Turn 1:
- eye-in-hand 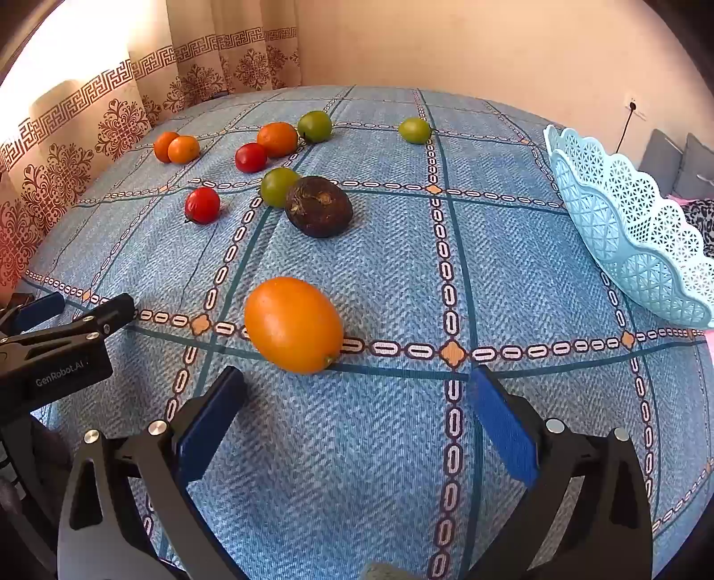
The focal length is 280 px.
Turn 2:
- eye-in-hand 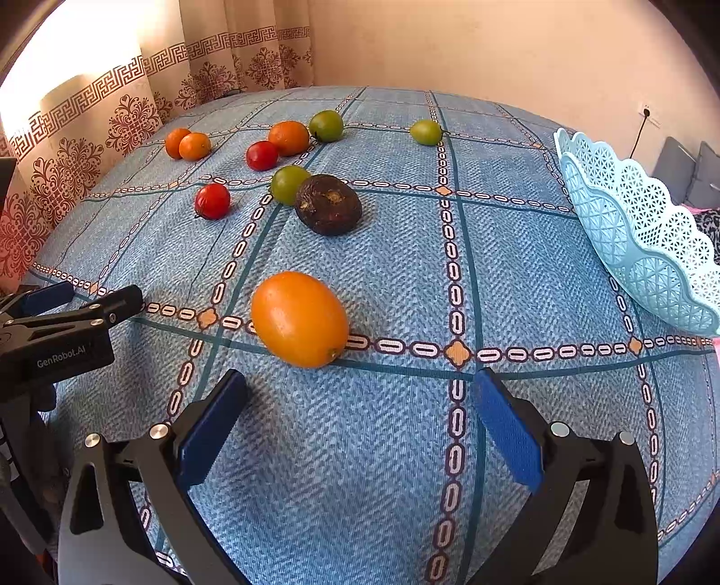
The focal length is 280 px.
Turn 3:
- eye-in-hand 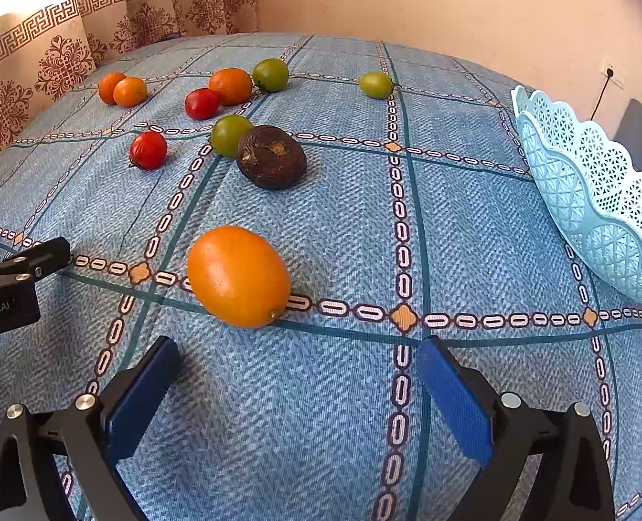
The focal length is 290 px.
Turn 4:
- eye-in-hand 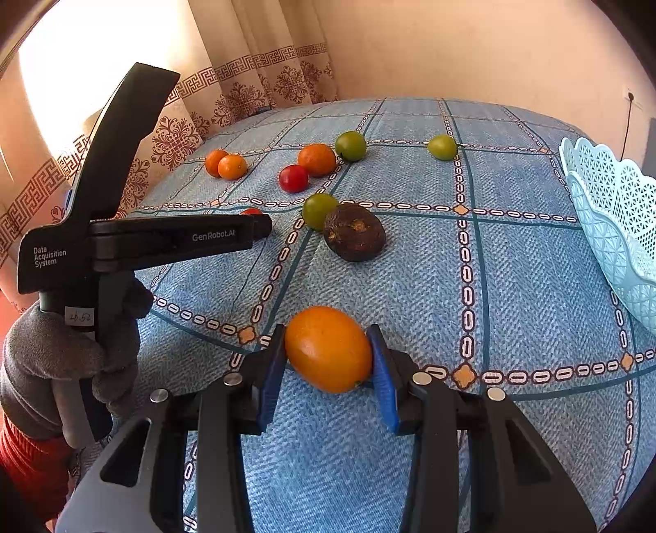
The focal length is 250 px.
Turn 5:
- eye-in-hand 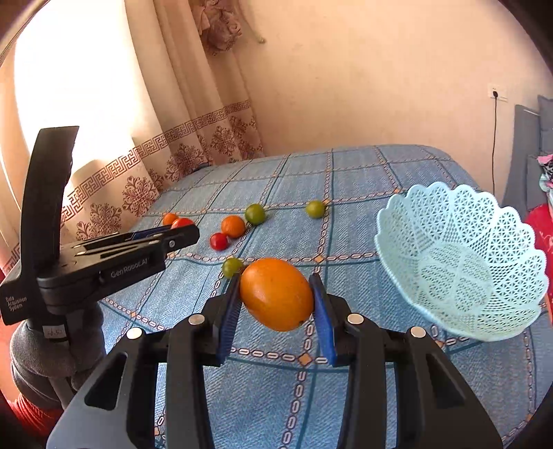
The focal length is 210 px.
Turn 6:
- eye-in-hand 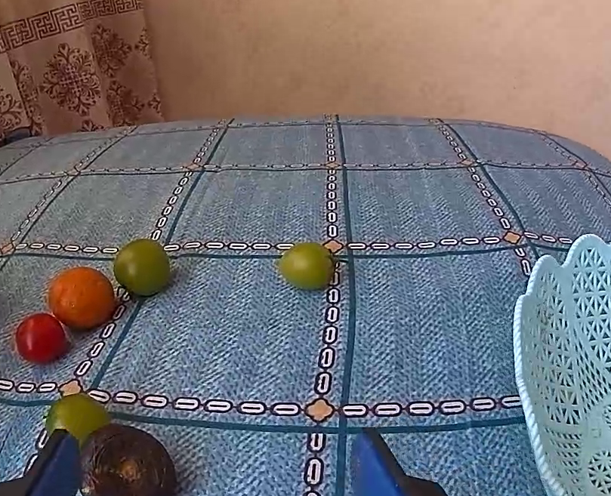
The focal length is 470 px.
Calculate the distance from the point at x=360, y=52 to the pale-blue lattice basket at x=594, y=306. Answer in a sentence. Taking depth into account, the point at x=360, y=52 and the pale-blue lattice basket at x=594, y=306 are 992 mm apart.
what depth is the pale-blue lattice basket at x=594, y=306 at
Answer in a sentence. From the lens, the pale-blue lattice basket at x=594, y=306 is about 207 mm away.
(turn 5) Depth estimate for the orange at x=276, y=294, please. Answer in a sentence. Looking through the camera, the orange at x=276, y=294 is about 100 mm away.
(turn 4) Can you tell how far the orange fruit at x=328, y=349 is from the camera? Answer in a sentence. The distance from the camera to the orange fruit at x=328, y=349 is 100 mm.
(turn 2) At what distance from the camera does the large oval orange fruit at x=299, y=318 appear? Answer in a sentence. The large oval orange fruit at x=299, y=318 has a depth from the camera of 101 mm.
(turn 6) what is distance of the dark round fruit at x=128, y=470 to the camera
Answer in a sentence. In camera coordinates, the dark round fruit at x=128, y=470 has a depth of 155 mm.
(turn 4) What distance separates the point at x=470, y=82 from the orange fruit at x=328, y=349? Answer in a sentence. From the point at x=470, y=82 to the orange fruit at x=328, y=349 it is 1187 mm.
